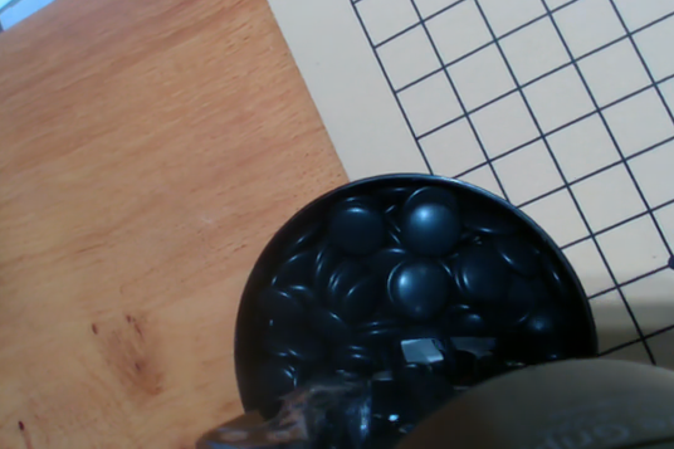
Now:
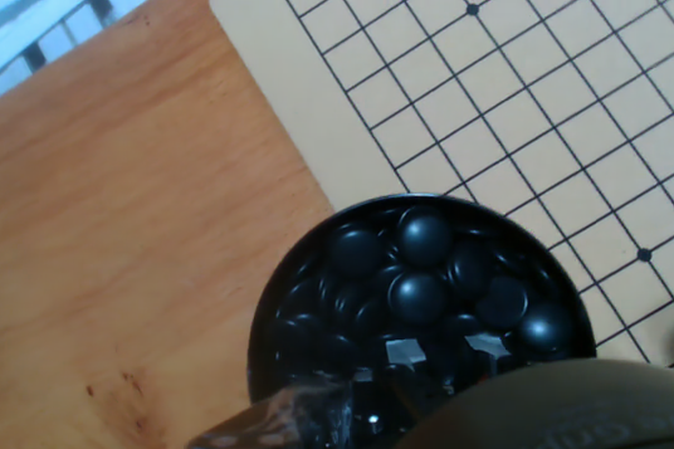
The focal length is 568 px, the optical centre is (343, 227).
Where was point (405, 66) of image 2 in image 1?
[442, 23]
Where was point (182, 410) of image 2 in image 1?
[180, 358]
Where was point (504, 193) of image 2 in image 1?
[532, 177]
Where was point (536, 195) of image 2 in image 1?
[566, 184]
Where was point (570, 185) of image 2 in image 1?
[606, 177]
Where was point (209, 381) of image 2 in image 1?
[207, 334]
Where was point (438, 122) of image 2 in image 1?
[470, 91]
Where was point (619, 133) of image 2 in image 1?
[671, 124]
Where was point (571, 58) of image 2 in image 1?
[630, 33]
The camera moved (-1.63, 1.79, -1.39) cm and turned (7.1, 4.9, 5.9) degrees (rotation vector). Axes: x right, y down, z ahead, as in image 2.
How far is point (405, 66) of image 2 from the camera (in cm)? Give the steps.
Same point in image 1: (442, 23)
Lens distortion: small
With the camera's turn undone = (442, 23) rotated by (-7.1, -4.9, -5.9) degrees = (373, 95)
Shift in x = 373 − 405 = -32 px
Pixels from centre = 373 − 343 = 30 px
Depth = (focal length × move right − pixels from centre × move ahead) ÷ shift = (568 × (-1.63) − 30 × (-1.39)) ÷ (-32) = (-925.84 − (-41.7)) ÷ (-32) = -884.14 ÷ (-32) = 27.6 cm
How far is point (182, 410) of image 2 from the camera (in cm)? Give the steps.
Same point in image 1: (180, 358)
Lens distortion: small
With the camera's turn undone = (180, 358) rotated by (-7.1, -4.9, -5.9) degrees = (138, 460)
Shift in y = 460 − 410 = 50 px
Pixels from centre = 460 − 227 = 233 px
Depth = (focal length × move down − pixels from centre × move ahead) ÷ shift = (568 × 1.79 − 233 × (-1.39)) ÷ 50 = (1016.72 − (-323.87)) ÷ 50 = 1340.59 ÷ 50 = 26.8 cm
